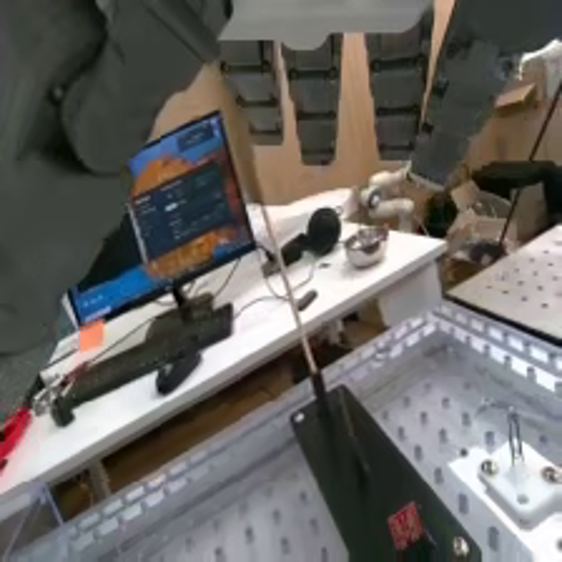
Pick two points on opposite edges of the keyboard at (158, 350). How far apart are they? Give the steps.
Actual size ~ 42.7 cm
Endpoints: (69, 392), (231, 317)
Size in pixels = sqrt((231 - 69)**2 + (392 - 317)**2) = 179 px
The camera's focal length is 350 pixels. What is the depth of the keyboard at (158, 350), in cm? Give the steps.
Distance from the camera = focal length * actual size / size in pixels = 350 * 42.7 / 179 = 83.5 cm
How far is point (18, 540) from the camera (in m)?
0.337
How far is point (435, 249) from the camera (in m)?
0.796
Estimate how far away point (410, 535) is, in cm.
21.8
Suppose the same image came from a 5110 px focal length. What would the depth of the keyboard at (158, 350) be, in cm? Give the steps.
Distance from the camera = focal length * actual size / size in pixels = 5110 * 42.7 / 179 = 1219.0 cm
